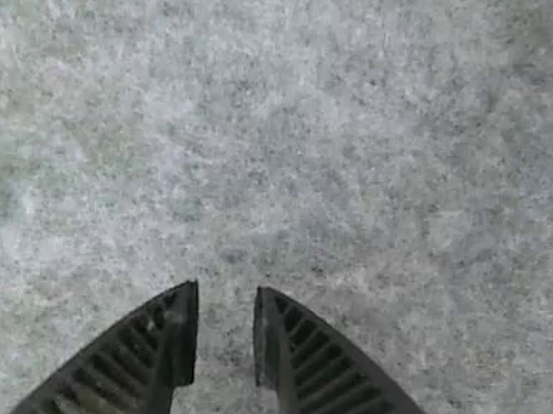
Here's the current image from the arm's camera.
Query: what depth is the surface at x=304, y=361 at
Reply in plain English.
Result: Relative to the camera, the surface at x=304, y=361 sits at a depth of 4.4 in.
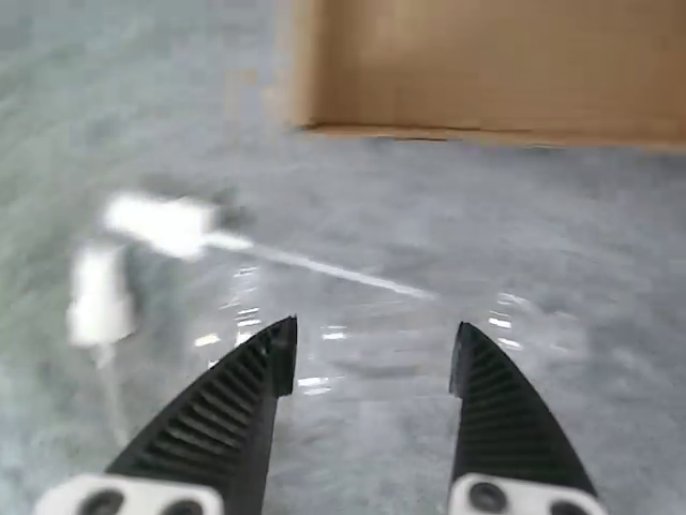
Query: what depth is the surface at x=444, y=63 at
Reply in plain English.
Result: Relative to the camera, the surface at x=444, y=63 sits at a depth of 7.5 in.
